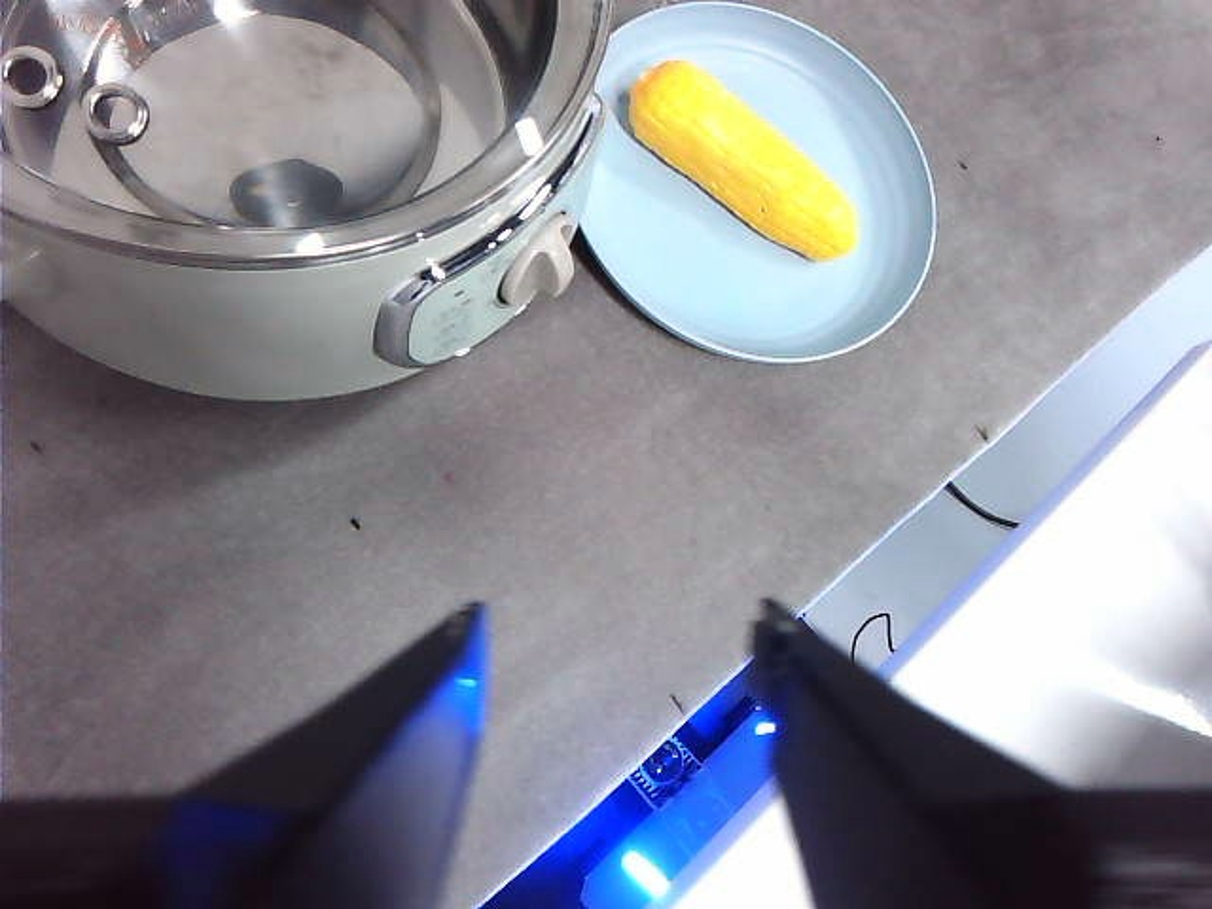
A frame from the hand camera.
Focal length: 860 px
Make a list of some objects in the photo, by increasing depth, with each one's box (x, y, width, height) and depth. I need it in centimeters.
1. silver metal pot: [0, 0, 610, 400]; 36.5 cm
2. yellow corn cob: [629, 61, 229, 198]; 41.6 cm
3. light blue plate: [583, 2, 353, 362]; 42.6 cm

